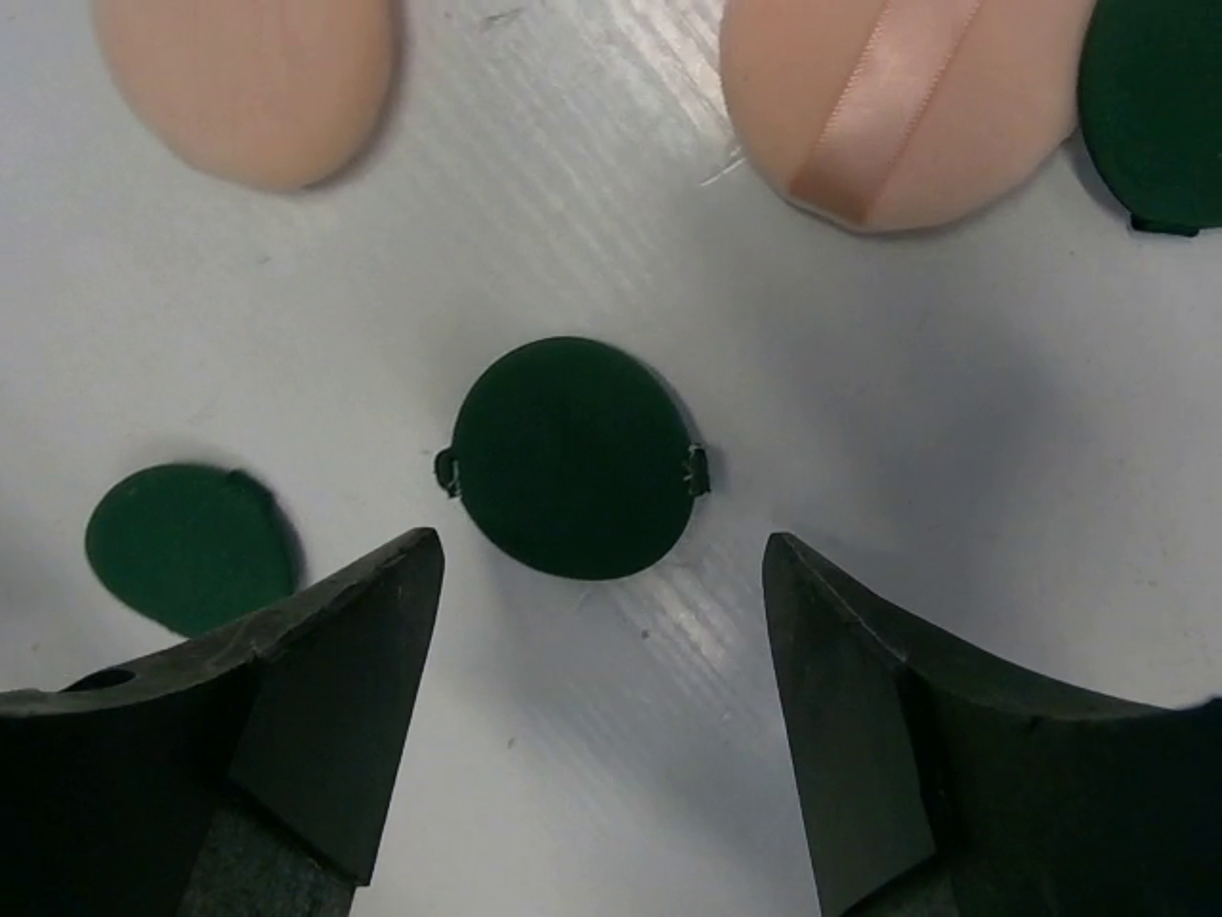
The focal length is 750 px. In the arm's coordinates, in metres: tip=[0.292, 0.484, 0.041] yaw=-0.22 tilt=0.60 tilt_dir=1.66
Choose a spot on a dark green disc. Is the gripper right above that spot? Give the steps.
Dark green disc: pixel (1152, 58)
Spot straight below the gripper: (609, 531)
Gap right in the image ~ 0.084 m
Gap up in the image ~ 0.085 m
Image right, in the arm's axes = (cos(yaw), sin(yaw)) = (cos(-0.22), sin(-0.22)) = (0.976, -0.218)
Image up, in the arm's axes = (-sin(yaw), cos(yaw)) = (0.218, 0.976)
Move = gap right * image right + gap up * image up = 0.084 * (0.976, -0.218) + 0.085 * (0.218, 0.976) = (0.101, 0.065) m
Target = tip + move = (0.292, 0.484) + (0.101, 0.065) = (0.393, 0.549) m
Distance to move = sqrt(0.101**2 + 0.065**2) = 0.120 m
Lined up (within 0.02 m)? 0.120 >= 0.02, so no
